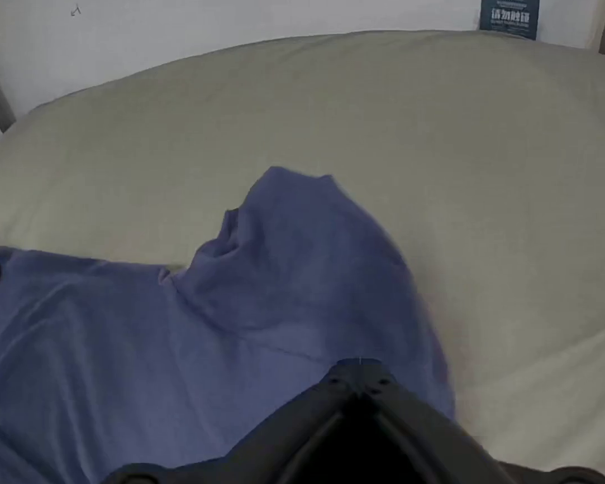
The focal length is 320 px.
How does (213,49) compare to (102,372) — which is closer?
(102,372)

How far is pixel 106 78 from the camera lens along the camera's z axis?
0.86m

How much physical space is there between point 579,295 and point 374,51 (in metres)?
0.55

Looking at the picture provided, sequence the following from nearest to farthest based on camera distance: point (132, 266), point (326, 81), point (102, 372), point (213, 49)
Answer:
point (102, 372) < point (132, 266) < point (326, 81) < point (213, 49)

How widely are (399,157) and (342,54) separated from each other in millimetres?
355

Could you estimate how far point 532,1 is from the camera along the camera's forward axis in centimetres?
51.8

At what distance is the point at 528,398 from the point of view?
0.505ft

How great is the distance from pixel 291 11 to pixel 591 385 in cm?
91.8

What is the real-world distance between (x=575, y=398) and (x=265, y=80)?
590mm

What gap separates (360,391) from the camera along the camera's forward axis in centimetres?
8.9

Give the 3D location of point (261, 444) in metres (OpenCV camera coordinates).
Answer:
(-0.012, 0.048, 0.067)

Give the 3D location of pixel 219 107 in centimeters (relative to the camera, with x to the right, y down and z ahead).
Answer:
(-13.8, -20.9, 47.0)

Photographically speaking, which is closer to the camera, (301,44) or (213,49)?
(301,44)

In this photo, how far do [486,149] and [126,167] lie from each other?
1.547 feet

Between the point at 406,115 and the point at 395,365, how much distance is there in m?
0.31

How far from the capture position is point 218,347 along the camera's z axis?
203 mm

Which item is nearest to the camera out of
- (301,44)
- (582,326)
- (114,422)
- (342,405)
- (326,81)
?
(342,405)

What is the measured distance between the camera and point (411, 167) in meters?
0.30

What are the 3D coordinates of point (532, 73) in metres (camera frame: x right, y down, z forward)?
(0.394, -0.300, 0.401)

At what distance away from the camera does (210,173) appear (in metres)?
0.36

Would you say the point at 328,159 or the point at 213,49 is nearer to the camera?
the point at 328,159

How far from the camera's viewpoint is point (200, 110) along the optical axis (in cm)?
47.7

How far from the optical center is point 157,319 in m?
0.23
